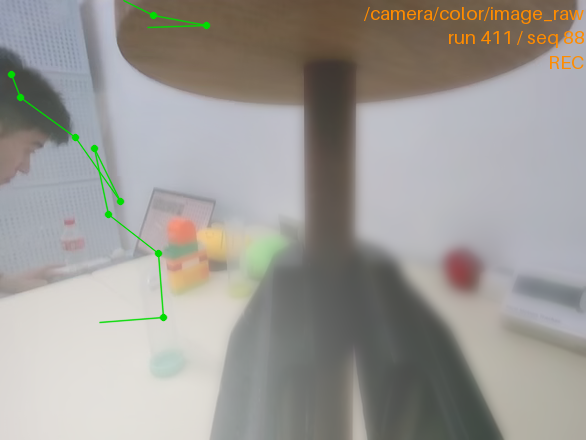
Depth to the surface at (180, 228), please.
Estimated at 560 mm.
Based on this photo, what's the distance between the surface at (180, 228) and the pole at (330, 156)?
Just about 512 mm.
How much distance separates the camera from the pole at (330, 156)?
Roughly 81 mm from the viewpoint.
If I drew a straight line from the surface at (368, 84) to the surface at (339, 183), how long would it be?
The distance is about 38 mm.
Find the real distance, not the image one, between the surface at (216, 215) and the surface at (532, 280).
Close to 775 mm.
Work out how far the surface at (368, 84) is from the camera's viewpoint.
The surface at (368, 84) sits about 101 mm away.
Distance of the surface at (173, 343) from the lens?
Roughly 377 mm.
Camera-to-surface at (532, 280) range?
Maybe 433 mm.
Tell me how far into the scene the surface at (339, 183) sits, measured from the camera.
About 81 mm from the camera.
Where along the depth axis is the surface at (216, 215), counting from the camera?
It's about 1020 mm away.
